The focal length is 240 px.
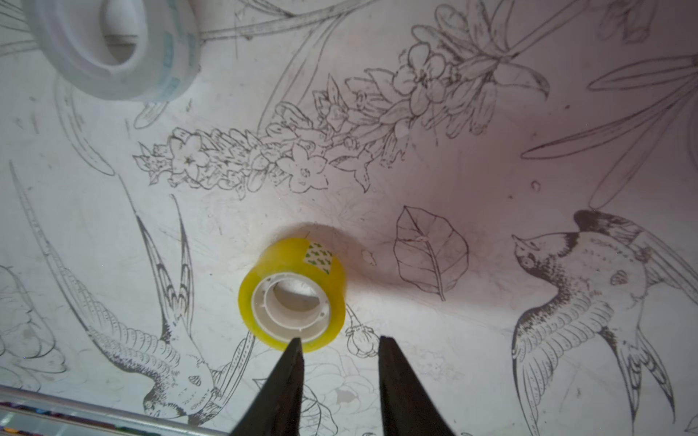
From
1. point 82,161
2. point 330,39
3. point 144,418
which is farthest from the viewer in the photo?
point 144,418

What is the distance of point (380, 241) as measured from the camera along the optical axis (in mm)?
115

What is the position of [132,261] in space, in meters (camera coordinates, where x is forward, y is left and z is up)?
(0.129, 0.110, -0.023)

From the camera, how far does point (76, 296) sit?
140mm

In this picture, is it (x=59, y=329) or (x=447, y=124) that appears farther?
(x=59, y=329)

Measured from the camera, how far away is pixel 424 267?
11.8 cm

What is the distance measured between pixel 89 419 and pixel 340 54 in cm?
27.7

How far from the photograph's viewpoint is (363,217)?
4.42 inches

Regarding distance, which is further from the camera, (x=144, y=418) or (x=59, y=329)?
(x=144, y=418)

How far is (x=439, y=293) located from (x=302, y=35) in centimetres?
12.1

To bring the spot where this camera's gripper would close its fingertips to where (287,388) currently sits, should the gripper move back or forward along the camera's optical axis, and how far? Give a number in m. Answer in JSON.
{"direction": "back", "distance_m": 0.023}

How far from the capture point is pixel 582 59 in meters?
0.087

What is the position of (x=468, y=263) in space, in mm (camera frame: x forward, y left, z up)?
(115, -59, -22)

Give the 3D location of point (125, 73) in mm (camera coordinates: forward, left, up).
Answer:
(83, 73, 45)

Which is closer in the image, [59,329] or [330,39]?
[330,39]

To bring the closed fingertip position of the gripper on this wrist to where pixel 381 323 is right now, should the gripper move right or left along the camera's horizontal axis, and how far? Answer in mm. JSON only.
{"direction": "right", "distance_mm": 20}

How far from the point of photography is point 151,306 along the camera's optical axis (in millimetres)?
138

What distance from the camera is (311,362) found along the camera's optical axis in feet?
0.469

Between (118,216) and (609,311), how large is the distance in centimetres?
24.3

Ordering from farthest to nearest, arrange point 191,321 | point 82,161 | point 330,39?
1. point 191,321
2. point 82,161
3. point 330,39

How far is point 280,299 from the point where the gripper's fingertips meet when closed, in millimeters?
46

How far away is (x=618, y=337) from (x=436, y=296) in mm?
93

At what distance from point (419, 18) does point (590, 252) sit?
0.388ft

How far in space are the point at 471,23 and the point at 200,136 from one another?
113 mm

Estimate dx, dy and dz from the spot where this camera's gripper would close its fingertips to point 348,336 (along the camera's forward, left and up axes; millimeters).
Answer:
(39, -3, -12)

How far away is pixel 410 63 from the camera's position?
3.59 inches

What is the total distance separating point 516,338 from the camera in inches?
4.99
